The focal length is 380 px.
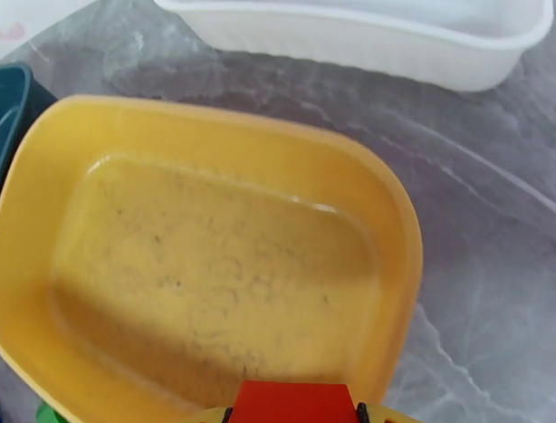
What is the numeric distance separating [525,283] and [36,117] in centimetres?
33.3

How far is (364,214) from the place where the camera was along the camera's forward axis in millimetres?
185

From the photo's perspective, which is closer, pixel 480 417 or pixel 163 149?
pixel 480 417

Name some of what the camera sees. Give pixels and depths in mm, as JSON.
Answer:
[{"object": "red brick", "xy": [285, 418], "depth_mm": 72}]

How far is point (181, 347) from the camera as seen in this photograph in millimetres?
205

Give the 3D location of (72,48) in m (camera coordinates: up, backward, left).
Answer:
(0.166, -0.312, 0.206)

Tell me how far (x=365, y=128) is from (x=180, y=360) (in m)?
0.170

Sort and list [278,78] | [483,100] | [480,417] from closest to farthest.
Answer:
[480,417], [483,100], [278,78]

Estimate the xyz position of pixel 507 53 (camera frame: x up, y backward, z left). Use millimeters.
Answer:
(80, -149, -111)

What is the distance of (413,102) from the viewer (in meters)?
0.207

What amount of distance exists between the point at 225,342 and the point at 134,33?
0.860 feet

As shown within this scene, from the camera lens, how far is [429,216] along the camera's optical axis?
0.190 metres

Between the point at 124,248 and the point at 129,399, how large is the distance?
0.095 m

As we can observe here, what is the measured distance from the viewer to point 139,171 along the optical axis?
0.241m

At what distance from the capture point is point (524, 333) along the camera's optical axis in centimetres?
16.1

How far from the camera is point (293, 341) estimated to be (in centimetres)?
19.0

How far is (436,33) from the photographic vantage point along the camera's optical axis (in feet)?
0.476

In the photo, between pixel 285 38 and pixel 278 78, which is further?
pixel 278 78
